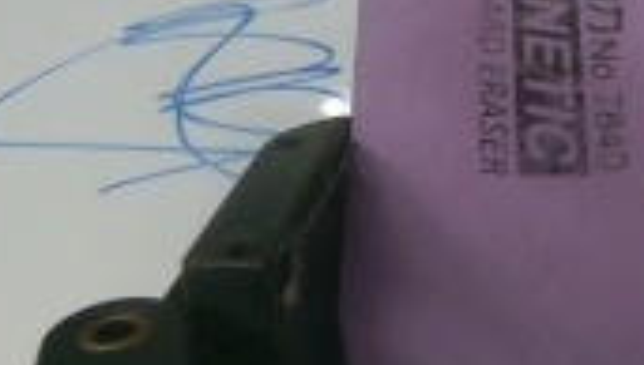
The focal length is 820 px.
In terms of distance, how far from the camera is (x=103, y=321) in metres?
0.073

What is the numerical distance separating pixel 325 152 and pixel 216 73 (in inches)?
5.90

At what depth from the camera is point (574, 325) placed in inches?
3.34

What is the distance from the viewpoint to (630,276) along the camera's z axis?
0.280ft

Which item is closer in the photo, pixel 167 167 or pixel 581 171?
pixel 581 171

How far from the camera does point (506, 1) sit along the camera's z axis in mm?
101

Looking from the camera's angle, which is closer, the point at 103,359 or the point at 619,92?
the point at 103,359

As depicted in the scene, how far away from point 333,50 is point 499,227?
0.476 ft

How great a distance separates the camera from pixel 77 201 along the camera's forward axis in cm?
23.0

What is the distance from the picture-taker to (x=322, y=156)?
0.092 meters

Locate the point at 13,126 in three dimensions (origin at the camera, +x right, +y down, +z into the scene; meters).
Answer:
(-0.086, -0.016, 0.251)

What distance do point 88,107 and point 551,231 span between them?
183mm

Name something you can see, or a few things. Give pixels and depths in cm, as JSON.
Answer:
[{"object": "scribble", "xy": [186, 77], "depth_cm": 24.0}, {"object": "eraser", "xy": [544, 69], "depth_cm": 9.5}]

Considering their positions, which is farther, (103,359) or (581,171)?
(581,171)

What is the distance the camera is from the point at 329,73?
0.225m

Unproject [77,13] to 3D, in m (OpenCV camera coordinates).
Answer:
(-0.074, -0.053, 0.268)

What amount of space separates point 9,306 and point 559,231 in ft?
0.552

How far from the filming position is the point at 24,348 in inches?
8.38
